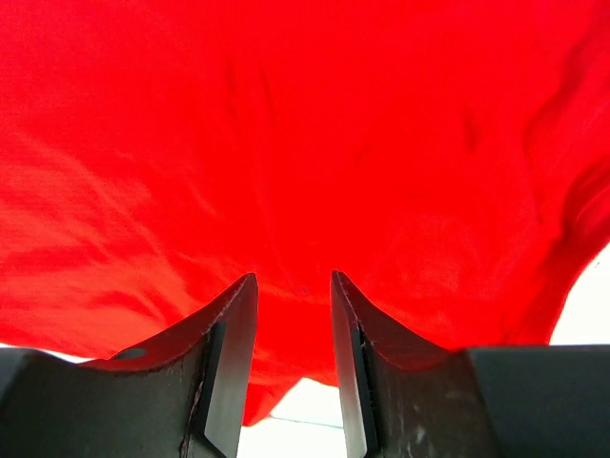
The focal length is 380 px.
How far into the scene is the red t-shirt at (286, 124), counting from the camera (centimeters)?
The depth is 18.1 cm.
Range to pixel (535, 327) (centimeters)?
The camera is 23.3 cm from pixel (535, 327).
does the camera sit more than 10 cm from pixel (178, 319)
Yes
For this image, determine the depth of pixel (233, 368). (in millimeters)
Around 98 mm.
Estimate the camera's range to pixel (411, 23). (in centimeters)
The camera is 14.9 cm from pixel (411, 23).
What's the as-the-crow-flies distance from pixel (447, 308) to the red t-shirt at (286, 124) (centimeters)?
Best guess: 15.6 cm.
